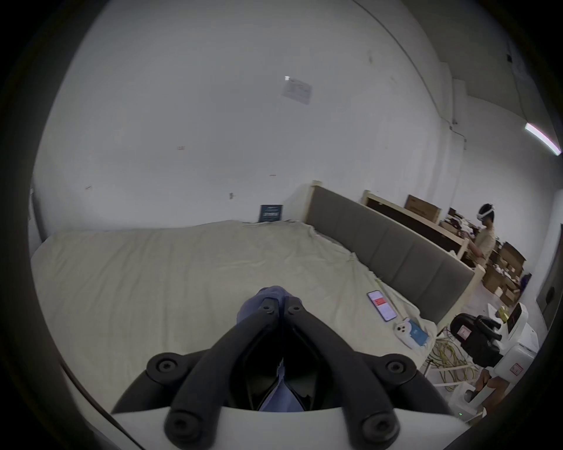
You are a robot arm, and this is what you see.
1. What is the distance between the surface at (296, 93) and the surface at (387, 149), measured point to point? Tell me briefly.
Straight line: 52.8 inches.
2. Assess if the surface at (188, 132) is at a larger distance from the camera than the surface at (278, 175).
No
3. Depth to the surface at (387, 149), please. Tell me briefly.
Around 62.1 inches.
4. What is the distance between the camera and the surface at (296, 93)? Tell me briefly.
About 35.1 inches from the camera.
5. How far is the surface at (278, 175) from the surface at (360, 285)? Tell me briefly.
That's roughly 33.8 inches.
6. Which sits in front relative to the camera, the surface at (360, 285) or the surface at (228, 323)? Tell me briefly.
Should be the surface at (228, 323).
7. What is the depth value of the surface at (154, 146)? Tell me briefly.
Approximately 26.2 inches.
